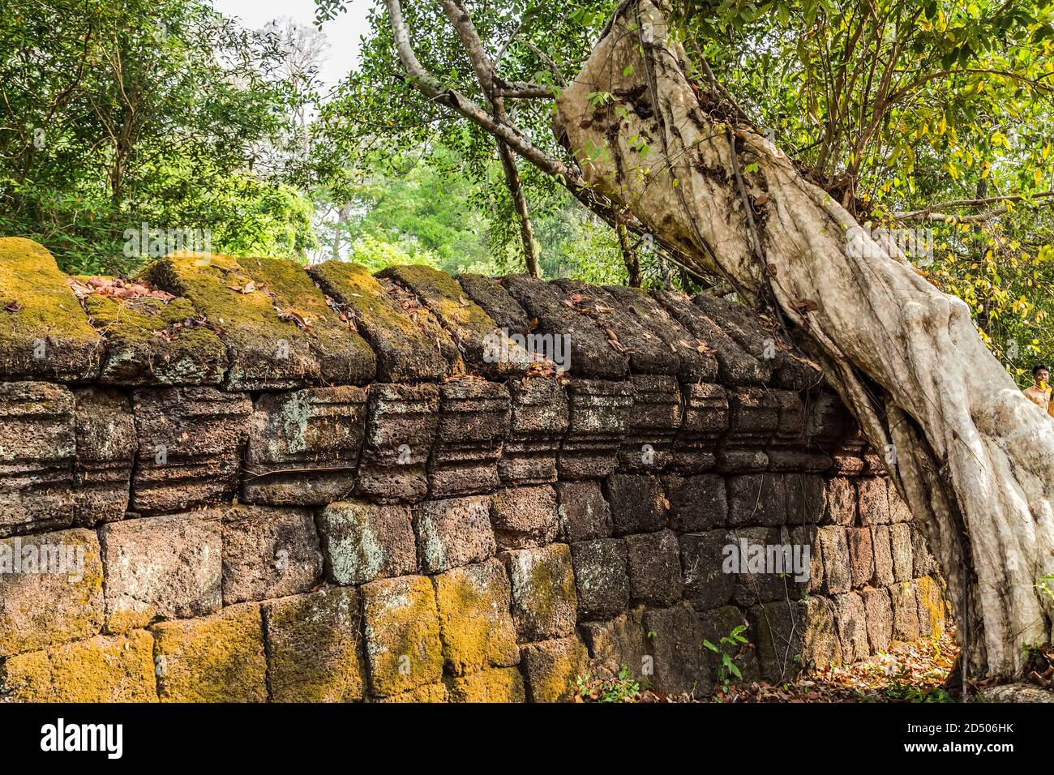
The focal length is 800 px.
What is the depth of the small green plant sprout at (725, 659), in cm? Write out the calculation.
Edges: (706, 638), (726, 687)
Real span ≈ 30.1 cm
Span in the image = √((726 - 706)² + (687 - 638)²) = 53 px
Distance = focal length · real span / span in the image = 800 · 30.1 / 53 = 454.3 cm
